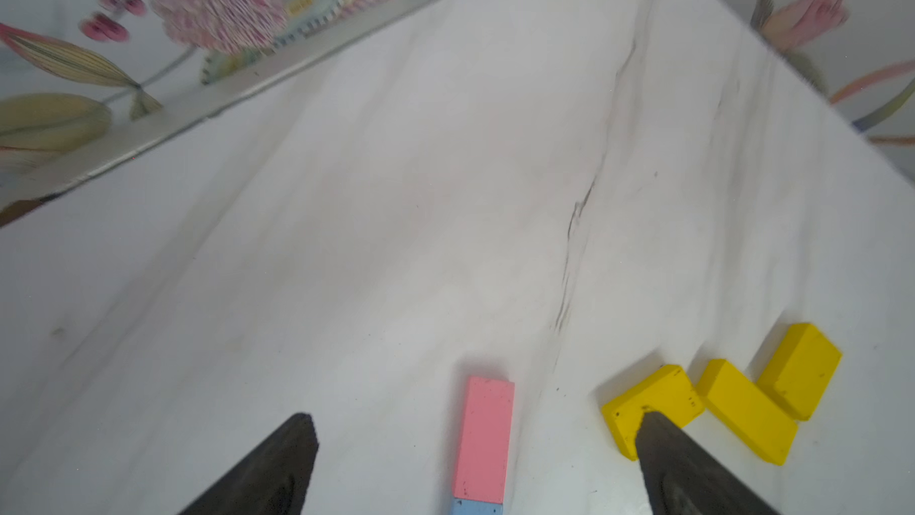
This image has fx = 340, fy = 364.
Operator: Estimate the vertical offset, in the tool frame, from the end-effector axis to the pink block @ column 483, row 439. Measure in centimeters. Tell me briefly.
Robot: Go 10 centimeters down.
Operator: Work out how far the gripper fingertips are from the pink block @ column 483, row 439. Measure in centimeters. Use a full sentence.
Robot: The pink block @ column 483, row 439 sits 12 centimeters from the gripper's fingertips.
